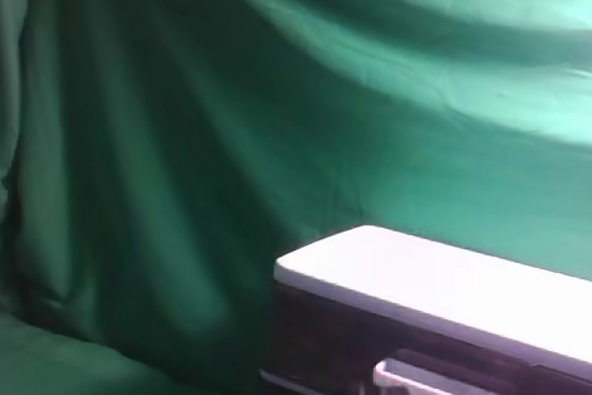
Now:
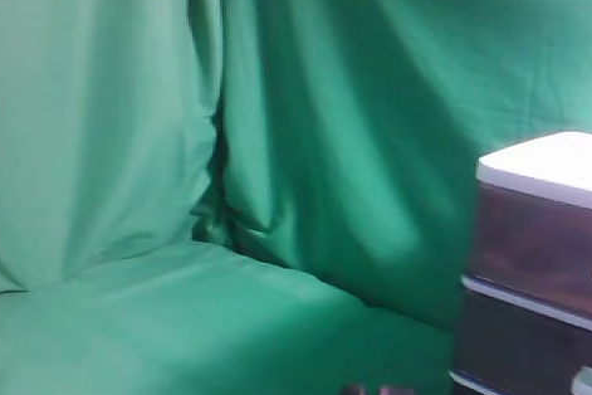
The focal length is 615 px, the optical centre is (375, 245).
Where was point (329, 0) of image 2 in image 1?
[142, 77]
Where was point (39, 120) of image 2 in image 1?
out of view
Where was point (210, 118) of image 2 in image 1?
[2, 181]
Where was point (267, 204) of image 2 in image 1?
[64, 273]
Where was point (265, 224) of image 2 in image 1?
[62, 294]
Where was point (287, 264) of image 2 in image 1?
[85, 337]
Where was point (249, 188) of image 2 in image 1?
[45, 256]
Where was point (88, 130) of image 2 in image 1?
out of view
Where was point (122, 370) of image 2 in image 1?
out of view
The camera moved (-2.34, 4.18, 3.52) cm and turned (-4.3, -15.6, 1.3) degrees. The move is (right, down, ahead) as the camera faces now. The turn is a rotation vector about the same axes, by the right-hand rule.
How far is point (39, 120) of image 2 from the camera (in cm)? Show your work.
In image 1: out of view, so can't triangulate
Depth by eye ≈ 79.7 cm
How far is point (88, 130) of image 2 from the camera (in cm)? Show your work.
In image 1: out of view, so can't triangulate
Depth by eye ≈ 85.5 cm
